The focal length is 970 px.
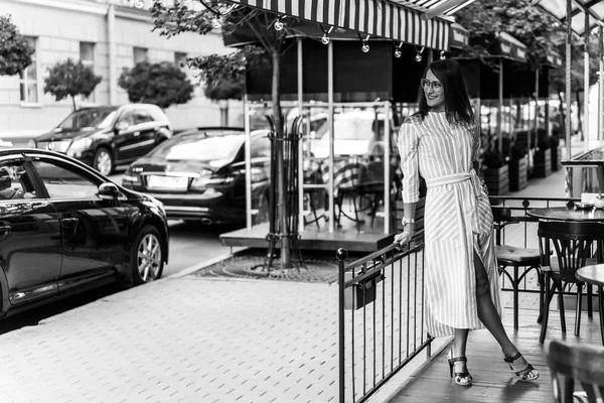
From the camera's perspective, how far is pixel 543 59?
2211 centimetres

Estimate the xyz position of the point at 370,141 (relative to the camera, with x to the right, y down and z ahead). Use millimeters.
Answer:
(987, -857, 13906)

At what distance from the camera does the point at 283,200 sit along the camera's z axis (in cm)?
1088

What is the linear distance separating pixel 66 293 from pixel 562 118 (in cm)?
2808

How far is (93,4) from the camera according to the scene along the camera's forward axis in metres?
32.9

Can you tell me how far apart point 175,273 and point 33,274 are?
3091 mm

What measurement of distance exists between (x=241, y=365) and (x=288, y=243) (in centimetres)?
406

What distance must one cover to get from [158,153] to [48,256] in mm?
5903

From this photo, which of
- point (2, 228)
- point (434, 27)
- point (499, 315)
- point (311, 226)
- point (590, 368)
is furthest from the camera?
point (311, 226)

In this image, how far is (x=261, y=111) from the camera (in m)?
13.6

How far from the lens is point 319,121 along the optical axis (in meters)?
13.8

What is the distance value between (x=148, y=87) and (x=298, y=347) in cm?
2417

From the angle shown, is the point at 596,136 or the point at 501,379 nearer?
the point at 501,379

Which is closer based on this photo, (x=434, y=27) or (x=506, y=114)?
(x=434, y=27)

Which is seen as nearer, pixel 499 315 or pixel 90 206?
pixel 499 315

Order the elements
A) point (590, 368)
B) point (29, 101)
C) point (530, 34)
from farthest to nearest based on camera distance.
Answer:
point (29, 101), point (530, 34), point (590, 368)

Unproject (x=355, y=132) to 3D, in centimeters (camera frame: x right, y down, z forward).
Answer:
(76, -98, 1378)

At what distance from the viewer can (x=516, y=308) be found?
24.4ft

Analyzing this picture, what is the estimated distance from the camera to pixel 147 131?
26188 millimetres

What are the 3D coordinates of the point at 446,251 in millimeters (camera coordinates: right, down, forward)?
(847, 292, 5695)

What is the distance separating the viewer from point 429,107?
5.86 m

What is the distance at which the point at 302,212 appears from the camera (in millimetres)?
12844

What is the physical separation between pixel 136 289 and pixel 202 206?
11.5 ft
